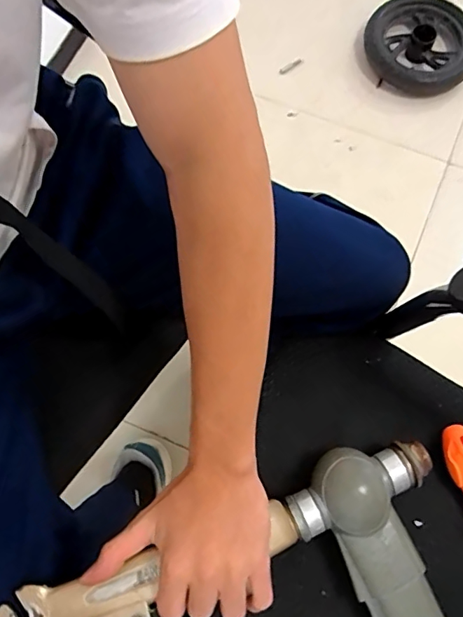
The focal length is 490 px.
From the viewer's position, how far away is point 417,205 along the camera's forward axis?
1.142m

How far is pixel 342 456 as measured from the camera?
0.425 metres

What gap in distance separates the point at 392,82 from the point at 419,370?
0.879 m

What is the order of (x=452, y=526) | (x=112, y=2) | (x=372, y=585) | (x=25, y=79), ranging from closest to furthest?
(x=112, y=2)
(x=25, y=79)
(x=372, y=585)
(x=452, y=526)

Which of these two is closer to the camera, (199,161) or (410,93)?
(199,161)

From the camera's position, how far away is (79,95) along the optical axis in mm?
501

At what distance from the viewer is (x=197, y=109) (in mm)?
278

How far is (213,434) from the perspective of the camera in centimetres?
36.4

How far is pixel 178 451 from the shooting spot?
35.74 inches

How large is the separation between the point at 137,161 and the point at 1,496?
31.7 cm

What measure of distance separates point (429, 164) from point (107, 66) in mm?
868

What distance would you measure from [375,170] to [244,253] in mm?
914

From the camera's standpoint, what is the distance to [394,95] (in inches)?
45.90

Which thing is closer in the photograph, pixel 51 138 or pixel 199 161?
pixel 199 161

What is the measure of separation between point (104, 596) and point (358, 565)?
210mm

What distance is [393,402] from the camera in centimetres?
48.2

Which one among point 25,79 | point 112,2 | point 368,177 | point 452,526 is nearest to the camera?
point 112,2

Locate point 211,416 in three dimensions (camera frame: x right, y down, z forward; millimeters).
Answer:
(-15, 80, 360)

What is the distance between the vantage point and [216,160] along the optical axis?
29.2cm

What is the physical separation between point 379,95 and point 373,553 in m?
1.116

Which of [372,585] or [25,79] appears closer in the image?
[25,79]

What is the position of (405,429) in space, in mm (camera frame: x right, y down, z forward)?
(174, 120, 469)

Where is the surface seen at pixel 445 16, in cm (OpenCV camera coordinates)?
(51.7, -70.0, 117.7)
